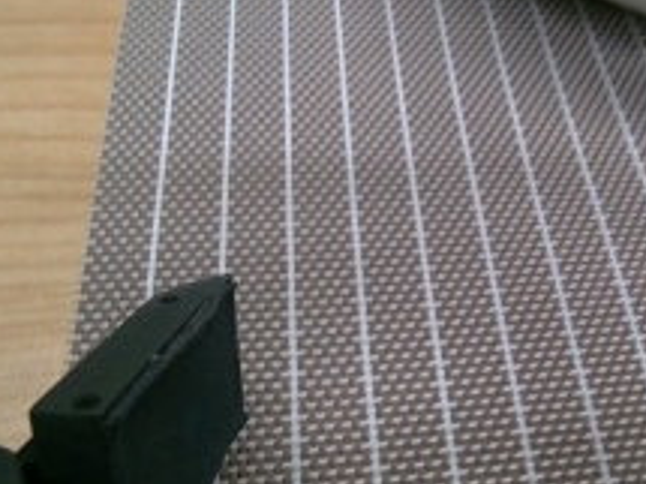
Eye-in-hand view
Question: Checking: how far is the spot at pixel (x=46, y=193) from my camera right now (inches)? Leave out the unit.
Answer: 5

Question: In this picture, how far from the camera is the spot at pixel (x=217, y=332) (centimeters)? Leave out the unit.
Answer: 9

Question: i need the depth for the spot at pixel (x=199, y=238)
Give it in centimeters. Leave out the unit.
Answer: 13

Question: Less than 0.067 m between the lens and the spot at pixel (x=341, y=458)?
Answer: no

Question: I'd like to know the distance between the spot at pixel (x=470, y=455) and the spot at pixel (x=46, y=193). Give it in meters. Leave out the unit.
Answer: 0.10

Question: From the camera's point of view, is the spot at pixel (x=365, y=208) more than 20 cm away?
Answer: no

